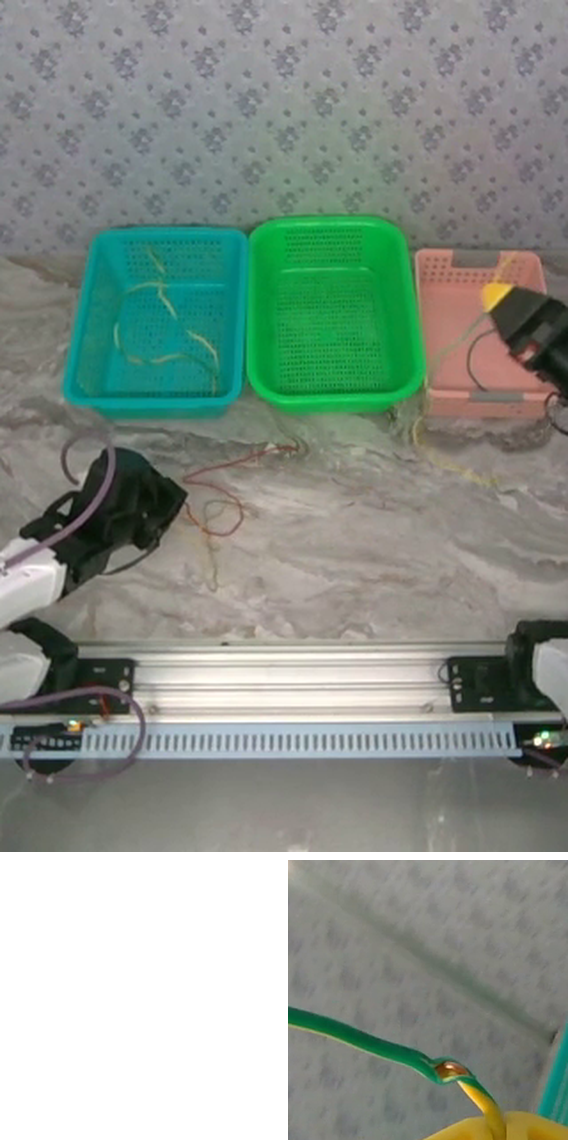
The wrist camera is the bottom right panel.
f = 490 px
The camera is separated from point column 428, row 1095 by 0.97 m.
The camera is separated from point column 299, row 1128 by 0.87 m.
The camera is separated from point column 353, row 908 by 0.99 m.
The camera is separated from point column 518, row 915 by 0.80 m.
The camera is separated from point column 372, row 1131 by 0.91 m.
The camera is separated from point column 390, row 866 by 0.85 m.
